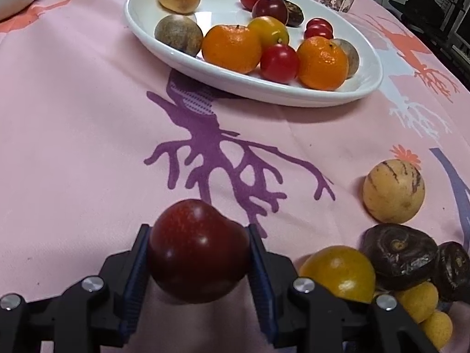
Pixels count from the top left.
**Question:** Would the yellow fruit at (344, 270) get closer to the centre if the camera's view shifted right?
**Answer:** yes

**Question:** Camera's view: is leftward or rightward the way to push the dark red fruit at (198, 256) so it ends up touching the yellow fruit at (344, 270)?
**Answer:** rightward

